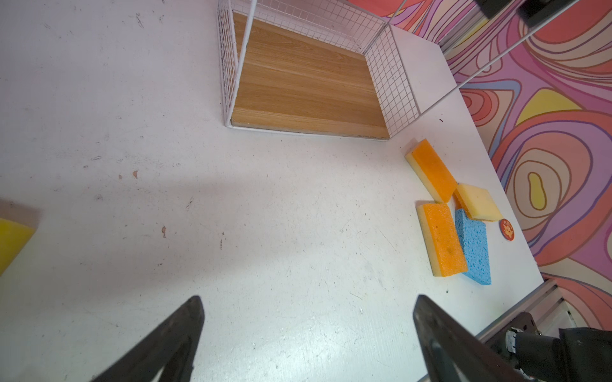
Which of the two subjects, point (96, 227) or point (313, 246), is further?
point (313, 246)

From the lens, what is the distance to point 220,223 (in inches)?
9.59

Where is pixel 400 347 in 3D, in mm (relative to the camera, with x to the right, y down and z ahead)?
(128, 207, 296)

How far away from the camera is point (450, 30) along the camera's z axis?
27.95 inches

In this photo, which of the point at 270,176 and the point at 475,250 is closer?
the point at 270,176

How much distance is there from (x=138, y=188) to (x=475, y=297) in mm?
553

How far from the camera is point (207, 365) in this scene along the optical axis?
0.657ft

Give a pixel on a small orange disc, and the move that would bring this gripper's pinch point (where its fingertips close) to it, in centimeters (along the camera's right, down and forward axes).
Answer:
[507,228], offset (48.2, 4.3, 42.4)

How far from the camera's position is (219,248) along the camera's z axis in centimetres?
23.6

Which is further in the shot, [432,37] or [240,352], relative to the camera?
[432,37]

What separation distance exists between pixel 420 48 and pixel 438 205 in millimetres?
494

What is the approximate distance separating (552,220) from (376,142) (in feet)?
1.780

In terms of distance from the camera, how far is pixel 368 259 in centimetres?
31.8

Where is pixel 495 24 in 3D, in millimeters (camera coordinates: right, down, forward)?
(556, -456, 636)

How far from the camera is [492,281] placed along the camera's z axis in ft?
1.435

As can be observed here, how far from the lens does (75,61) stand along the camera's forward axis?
0.231 m

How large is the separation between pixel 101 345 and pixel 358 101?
442mm

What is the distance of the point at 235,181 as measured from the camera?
266 millimetres
